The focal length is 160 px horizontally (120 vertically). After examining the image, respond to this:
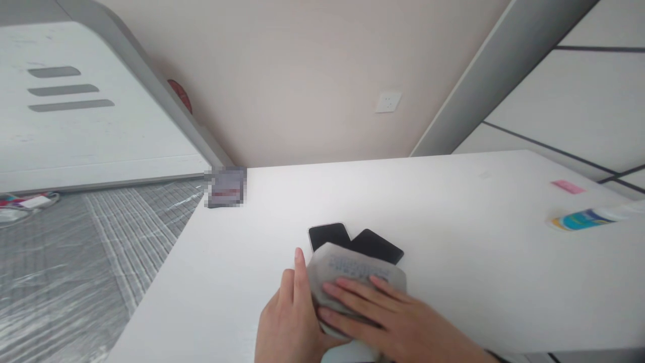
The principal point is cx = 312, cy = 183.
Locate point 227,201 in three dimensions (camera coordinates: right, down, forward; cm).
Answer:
(-20.7, 5.7, 38.8)

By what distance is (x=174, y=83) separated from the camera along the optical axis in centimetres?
50.1

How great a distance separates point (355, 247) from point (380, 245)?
0.042m

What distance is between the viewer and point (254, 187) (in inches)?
16.67

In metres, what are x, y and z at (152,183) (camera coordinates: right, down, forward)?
(-0.703, -0.001, 0.702)

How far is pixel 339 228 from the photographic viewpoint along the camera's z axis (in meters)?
0.294

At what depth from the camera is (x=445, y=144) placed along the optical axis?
0.732 m

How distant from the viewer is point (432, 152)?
79.7 cm

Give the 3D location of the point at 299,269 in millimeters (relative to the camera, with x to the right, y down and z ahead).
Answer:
(-16, 141, 197)

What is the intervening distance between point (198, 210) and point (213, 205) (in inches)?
1.32

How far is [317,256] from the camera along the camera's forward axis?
9.82 inches

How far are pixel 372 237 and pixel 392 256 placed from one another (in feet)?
0.144

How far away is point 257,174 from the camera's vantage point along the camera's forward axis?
0.446m

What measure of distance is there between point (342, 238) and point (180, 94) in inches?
31.16

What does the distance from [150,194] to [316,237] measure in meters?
0.767

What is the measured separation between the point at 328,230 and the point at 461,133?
0.794m

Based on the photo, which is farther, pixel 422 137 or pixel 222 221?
pixel 422 137

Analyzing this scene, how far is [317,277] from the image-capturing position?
0.741 ft

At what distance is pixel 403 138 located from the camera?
79.7 centimetres
